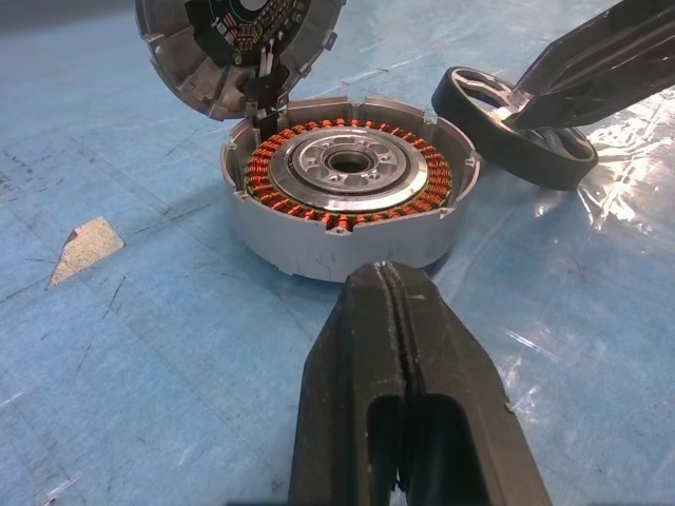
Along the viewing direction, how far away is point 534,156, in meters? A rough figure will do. 0.18 m
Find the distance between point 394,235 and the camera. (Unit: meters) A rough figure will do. 0.13 m
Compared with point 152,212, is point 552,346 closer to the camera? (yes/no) Yes
